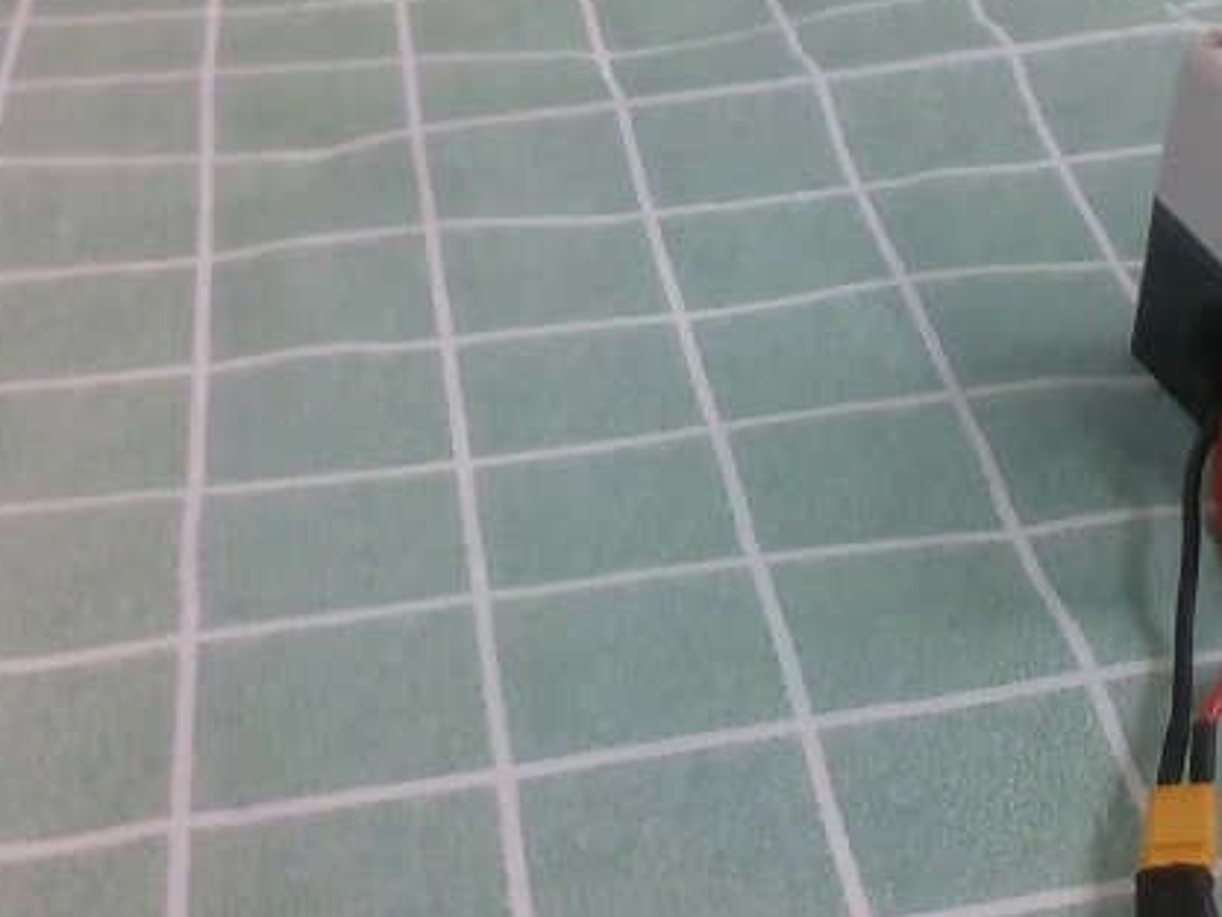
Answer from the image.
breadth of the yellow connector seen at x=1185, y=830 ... 1.0cm.
